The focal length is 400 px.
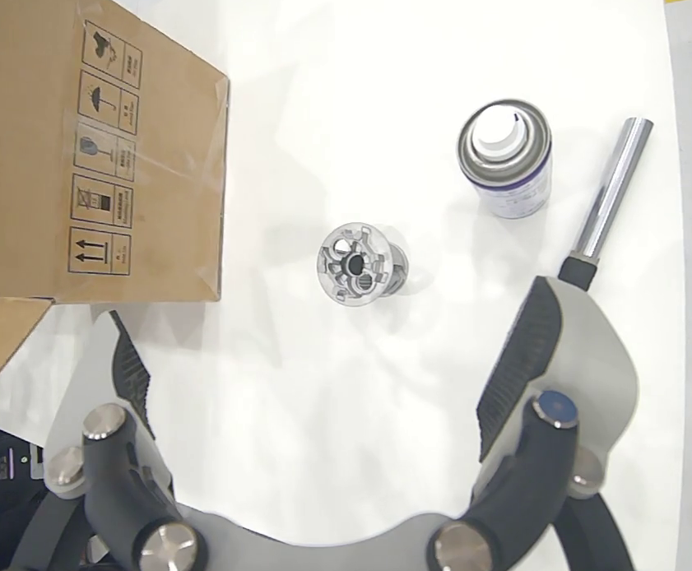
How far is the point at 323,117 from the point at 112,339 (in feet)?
0.984

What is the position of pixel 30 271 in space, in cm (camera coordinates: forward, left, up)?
(25.5, 21.3, 0.8)

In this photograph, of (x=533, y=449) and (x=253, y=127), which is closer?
(x=533, y=449)

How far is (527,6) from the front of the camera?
10.53 inches

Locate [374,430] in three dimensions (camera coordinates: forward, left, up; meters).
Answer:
(0.328, -0.021, -0.121)

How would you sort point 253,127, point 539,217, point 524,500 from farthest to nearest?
point 253,127
point 539,217
point 524,500

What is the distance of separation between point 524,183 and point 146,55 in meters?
0.311

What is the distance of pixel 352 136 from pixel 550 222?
172 mm

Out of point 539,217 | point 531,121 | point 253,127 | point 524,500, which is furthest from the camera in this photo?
point 253,127

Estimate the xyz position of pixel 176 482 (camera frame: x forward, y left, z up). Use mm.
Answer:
(439, 189, -221)

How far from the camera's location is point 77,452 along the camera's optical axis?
0.077 m

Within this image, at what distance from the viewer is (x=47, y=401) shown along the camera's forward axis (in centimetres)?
57.0

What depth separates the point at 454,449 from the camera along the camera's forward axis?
11.71 inches

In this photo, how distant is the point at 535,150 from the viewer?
0.184m

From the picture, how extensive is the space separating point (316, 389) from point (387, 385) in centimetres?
6.9

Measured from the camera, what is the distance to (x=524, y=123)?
0.178m

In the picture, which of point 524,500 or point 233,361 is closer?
point 524,500

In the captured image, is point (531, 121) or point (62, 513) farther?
point (531, 121)

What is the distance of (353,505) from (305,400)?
0.306ft

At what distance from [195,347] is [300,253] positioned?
16.7 cm

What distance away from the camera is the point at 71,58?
256mm

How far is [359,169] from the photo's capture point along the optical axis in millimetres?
332

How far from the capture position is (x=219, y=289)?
16.12 inches
